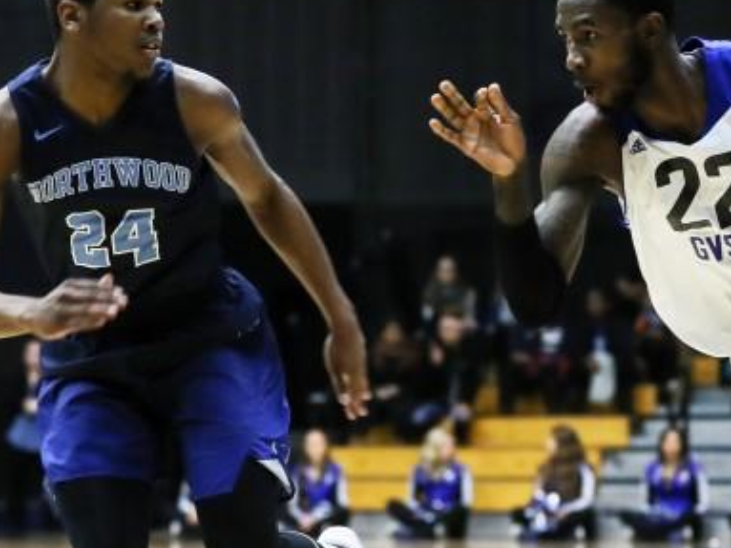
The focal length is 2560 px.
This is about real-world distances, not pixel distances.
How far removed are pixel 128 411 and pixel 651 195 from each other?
1.24 metres

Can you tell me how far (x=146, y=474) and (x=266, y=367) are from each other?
1.30ft

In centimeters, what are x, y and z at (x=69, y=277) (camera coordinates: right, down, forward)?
(-63, 1, 549)

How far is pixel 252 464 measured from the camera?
5.47 m

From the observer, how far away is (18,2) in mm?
23390

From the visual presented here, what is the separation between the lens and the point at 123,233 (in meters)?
5.51

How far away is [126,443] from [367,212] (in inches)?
745

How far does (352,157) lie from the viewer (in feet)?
79.5

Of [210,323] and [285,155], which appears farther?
[285,155]

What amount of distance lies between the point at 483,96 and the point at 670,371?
55.2ft

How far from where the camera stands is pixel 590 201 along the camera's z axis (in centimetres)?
575

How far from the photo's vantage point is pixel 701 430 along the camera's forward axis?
21550 millimetres

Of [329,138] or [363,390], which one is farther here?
[329,138]

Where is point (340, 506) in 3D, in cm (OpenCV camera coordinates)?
(-19, 177, 1940)

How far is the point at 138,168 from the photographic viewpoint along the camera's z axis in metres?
5.51

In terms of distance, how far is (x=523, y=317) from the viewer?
5630 mm

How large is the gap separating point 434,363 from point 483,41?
14.2ft

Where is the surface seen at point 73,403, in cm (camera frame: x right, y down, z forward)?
(-63, 28, 554)

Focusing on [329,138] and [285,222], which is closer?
[285,222]

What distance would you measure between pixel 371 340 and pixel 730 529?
497 cm

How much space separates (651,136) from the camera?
220 inches
